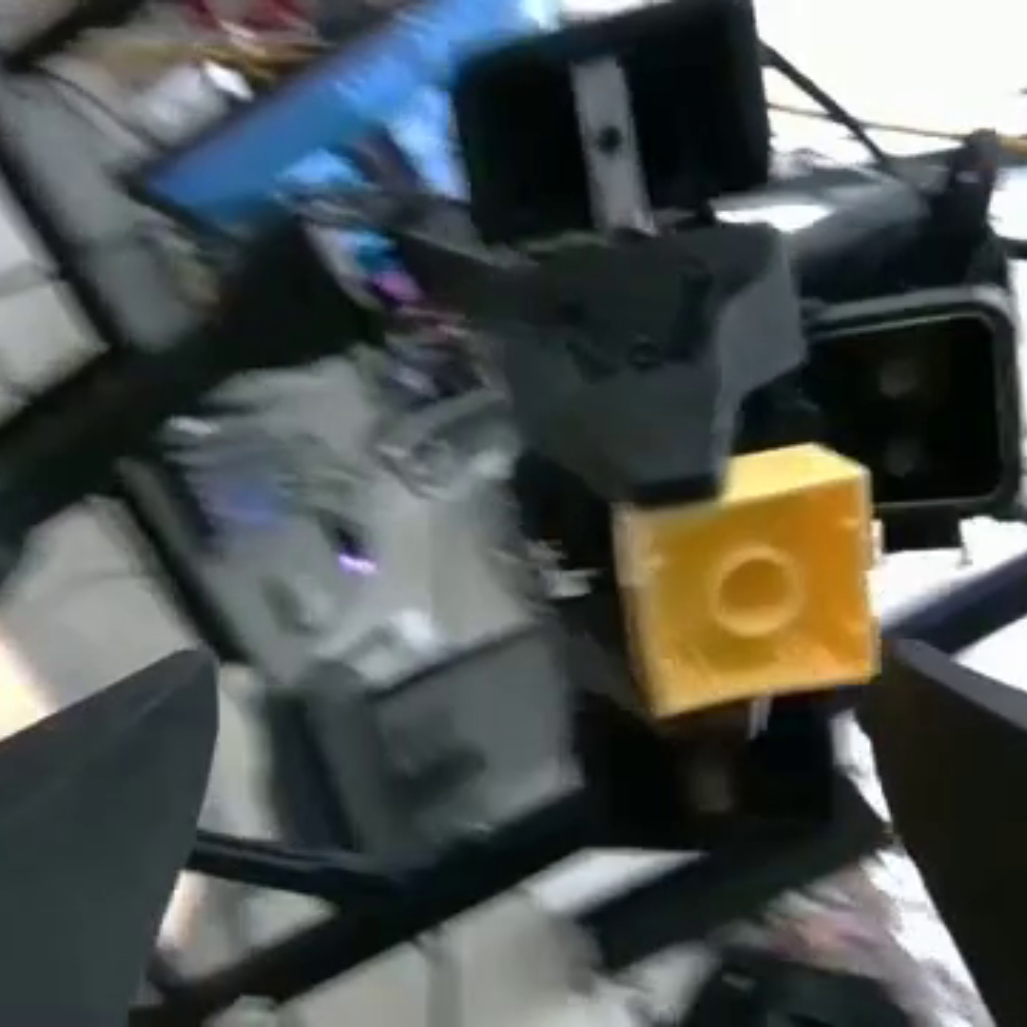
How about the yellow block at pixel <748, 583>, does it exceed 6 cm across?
no
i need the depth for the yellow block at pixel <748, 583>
12.5 cm
